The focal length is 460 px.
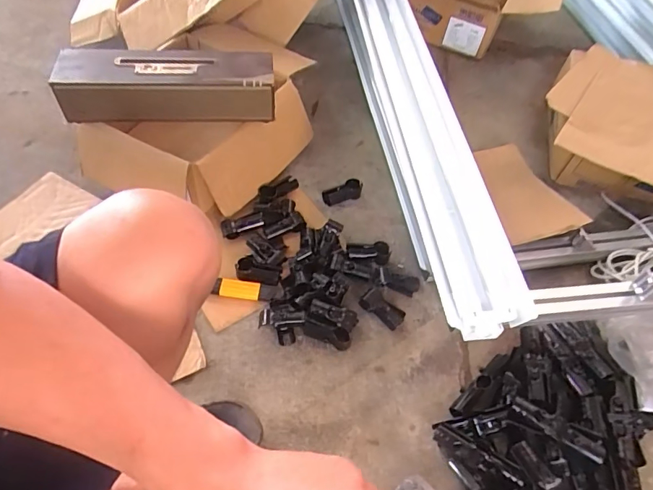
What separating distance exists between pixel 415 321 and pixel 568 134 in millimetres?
568

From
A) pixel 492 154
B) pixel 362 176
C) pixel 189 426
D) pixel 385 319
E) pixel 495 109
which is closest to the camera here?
pixel 189 426

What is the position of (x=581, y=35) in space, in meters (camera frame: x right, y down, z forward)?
(0.839, -0.689, 1.520)

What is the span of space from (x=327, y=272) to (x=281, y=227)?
0.133m

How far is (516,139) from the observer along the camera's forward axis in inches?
47.80

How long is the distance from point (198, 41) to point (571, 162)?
0.930m

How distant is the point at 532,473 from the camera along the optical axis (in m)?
0.632

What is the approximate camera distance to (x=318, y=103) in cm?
117.7

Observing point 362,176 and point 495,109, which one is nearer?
point 362,176

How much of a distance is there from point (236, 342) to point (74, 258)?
0.436m

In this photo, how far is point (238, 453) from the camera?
29.6cm

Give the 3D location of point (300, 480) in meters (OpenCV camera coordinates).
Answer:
(-0.016, 0.146, 0.286)

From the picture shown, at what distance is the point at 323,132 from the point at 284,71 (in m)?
0.173

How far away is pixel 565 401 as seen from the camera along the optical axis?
0.752 meters

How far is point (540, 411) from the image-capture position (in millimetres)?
670

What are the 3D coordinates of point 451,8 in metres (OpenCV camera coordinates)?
(0.371, -0.701, 1.368)

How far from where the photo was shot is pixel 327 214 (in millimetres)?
953

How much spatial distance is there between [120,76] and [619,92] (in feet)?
3.595

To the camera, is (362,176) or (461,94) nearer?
(362,176)

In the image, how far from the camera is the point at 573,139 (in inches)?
39.84

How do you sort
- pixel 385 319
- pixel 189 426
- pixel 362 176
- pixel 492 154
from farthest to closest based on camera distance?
1. pixel 492 154
2. pixel 362 176
3. pixel 385 319
4. pixel 189 426

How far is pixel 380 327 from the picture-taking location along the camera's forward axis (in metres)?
0.814

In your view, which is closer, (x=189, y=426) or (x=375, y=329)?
(x=189, y=426)
